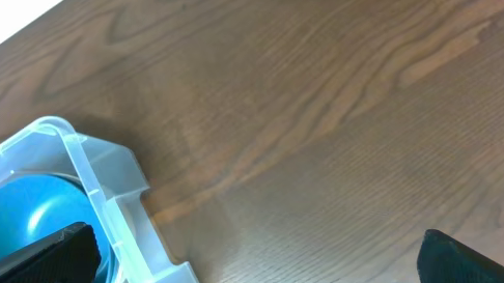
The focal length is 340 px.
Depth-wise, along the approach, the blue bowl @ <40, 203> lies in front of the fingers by 24.8 cm.
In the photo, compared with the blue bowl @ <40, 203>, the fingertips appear lower.
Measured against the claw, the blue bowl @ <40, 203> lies left.
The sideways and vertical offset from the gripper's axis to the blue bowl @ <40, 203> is 25.1 cm left and 16.9 cm down.
